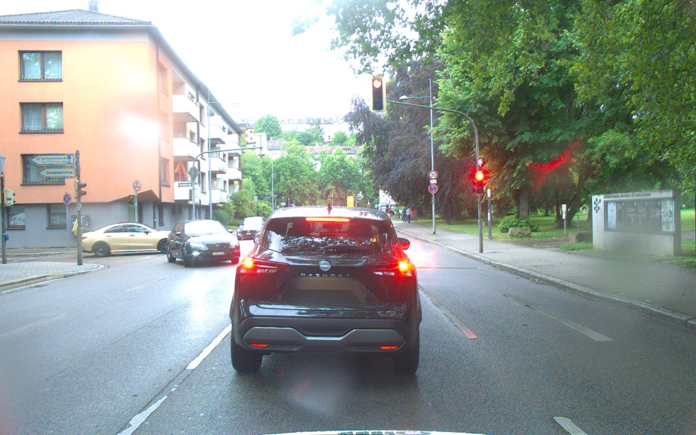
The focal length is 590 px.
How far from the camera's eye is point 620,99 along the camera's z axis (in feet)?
96.0

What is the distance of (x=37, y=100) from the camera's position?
3291 cm

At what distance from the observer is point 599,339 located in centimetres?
750

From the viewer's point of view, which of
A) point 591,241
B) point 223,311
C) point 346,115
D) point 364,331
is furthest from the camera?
point 346,115

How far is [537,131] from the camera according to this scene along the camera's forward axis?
109 feet

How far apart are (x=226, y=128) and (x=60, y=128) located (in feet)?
102

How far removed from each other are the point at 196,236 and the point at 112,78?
18825mm

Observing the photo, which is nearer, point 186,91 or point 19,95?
point 19,95

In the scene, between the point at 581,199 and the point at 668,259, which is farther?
the point at 581,199

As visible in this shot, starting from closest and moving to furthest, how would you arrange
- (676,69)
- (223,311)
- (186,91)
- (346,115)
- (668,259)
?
(223,311)
(668,259)
(676,69)
(186,91)
(346,115)

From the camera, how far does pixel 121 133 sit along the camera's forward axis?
33263 millimetres

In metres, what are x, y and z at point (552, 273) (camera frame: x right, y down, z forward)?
(4.95, 1.42, 14.56)

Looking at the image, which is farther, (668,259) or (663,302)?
(668,259)

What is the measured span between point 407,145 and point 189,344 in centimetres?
4283

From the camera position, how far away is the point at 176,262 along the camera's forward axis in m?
21.0

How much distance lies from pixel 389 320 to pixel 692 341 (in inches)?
184

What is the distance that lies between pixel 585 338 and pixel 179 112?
35597 millimetres

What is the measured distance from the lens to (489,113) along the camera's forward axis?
3398cm

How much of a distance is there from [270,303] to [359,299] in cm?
77

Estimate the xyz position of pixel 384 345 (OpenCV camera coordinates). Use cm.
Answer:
(27, 109, 511)

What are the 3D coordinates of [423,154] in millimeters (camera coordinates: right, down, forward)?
(5255, -4294, 44200)

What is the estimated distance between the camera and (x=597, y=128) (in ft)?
105

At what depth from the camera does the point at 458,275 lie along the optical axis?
15.6 m
